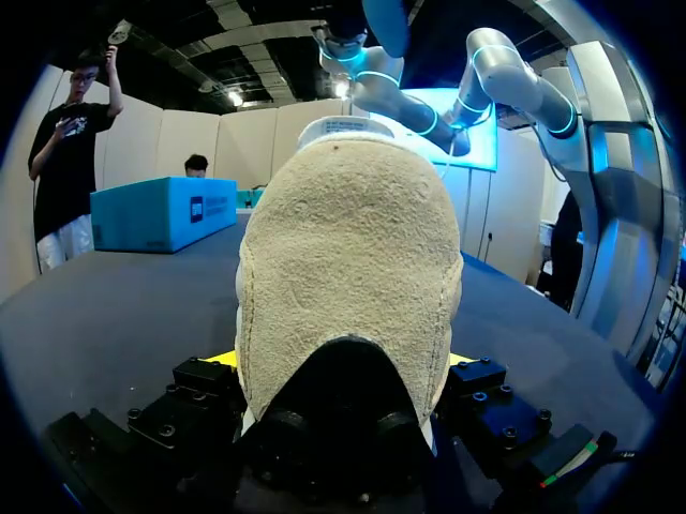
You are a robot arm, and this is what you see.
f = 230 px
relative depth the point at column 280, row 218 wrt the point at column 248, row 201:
-169 cm.
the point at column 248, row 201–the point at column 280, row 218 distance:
192 cm.
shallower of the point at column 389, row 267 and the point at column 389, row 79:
The point at column 389, row 267.
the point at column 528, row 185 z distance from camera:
183 cm.
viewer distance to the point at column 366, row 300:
7 cm.
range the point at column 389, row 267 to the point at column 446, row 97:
185 cm.
